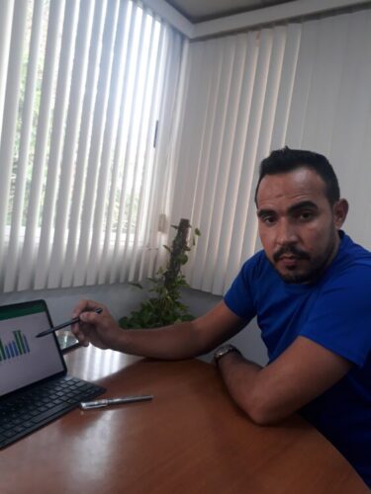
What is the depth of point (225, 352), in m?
0.909
